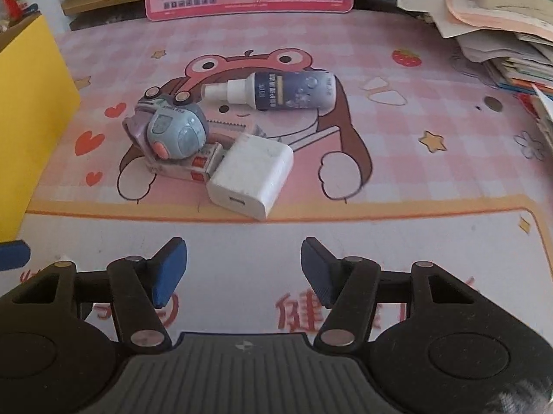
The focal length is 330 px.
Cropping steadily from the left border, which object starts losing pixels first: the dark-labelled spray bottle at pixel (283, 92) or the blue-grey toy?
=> the blue-grey toy
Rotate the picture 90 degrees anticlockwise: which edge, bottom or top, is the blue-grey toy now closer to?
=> bottom
